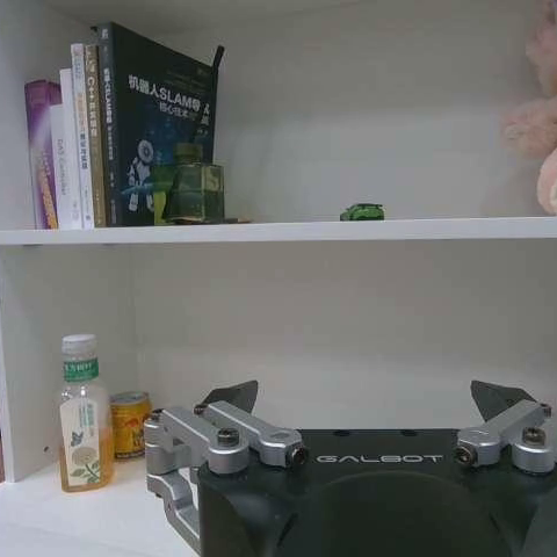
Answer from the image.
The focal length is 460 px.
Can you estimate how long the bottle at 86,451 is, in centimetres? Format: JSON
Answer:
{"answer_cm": 20.5}
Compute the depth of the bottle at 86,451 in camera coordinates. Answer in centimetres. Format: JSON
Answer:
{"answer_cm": 59.1}
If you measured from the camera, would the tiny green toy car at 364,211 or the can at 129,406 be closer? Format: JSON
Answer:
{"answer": "tiny green toy car"}
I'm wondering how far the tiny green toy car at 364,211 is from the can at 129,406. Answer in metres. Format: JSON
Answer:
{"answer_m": 0.455}
